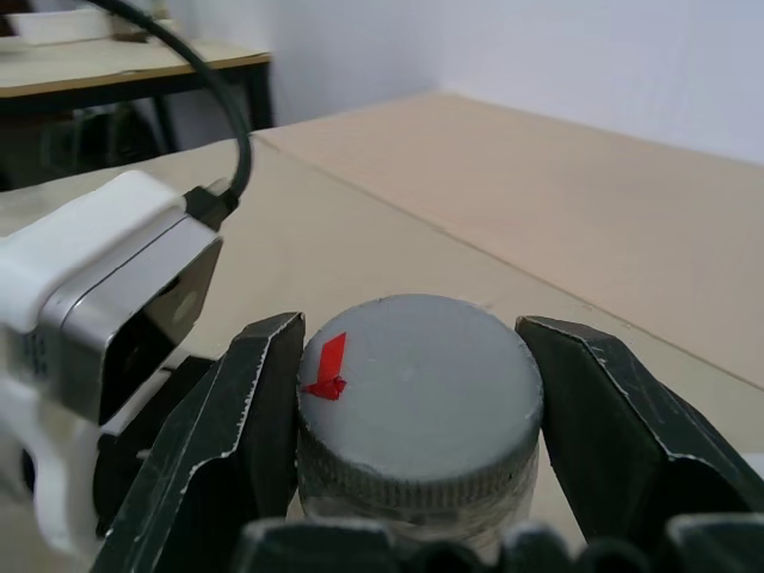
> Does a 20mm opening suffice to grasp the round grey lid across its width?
no
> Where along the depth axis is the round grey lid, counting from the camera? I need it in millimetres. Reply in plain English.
The round grey lid sits 80mm from the camera.
